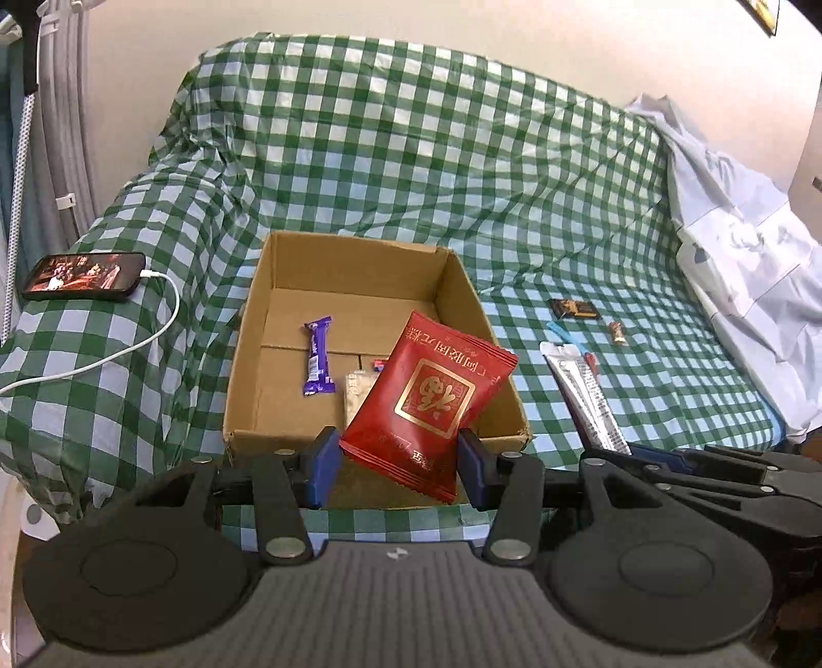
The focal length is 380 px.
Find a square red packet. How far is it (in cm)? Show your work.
Position in the image: (441, 374)
Edge pixels: (393, 479), (460, 332)
Size in pixels = sqrt((460 - 393)^2 + (479 - 332)^2) = 162 px
Physical size: about 6.8 cm
Depth = focal length * physical size / size in pixels = 380 * 6.8 / 162 = 16.0 cm
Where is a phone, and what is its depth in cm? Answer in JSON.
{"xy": [83, 274], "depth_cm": 31.3}
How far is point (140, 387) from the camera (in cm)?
32.3
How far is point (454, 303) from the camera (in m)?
0.552
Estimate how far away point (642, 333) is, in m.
0.742
